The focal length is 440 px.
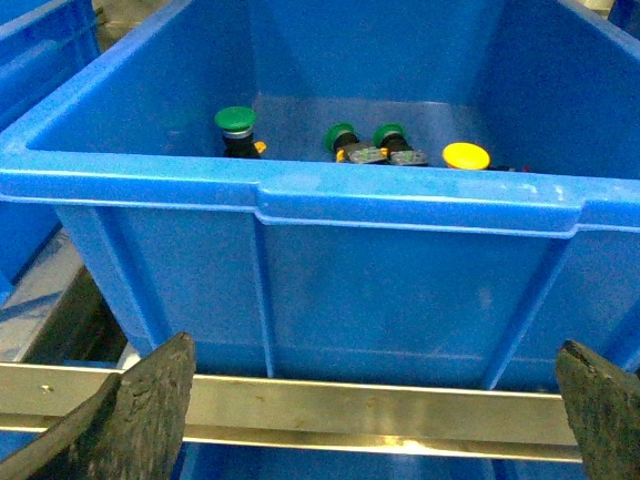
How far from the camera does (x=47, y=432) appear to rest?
6.9cm

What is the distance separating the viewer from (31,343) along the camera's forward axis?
28.9 cm

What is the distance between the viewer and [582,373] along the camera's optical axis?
0.298ft

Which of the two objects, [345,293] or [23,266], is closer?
[345,293]

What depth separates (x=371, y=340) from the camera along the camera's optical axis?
0.24 m

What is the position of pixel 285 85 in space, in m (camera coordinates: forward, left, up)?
(0.599, 0.046, 0.206)

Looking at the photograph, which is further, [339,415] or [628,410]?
[339,415]

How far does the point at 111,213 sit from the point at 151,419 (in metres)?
0.13

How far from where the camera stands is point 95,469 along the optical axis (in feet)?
0.23

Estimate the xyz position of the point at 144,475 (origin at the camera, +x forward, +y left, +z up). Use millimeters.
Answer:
(83, 33, -44)

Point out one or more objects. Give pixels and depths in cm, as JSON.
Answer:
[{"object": "bright crossbar", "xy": [364, 407], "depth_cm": 25.9}]

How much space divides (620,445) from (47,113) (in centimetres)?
23.8

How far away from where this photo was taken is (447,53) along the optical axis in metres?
0.56

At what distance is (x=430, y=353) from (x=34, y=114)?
229mm

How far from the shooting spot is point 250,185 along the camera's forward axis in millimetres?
163

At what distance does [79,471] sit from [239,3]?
1.754 ft

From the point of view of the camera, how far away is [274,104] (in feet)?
1.93
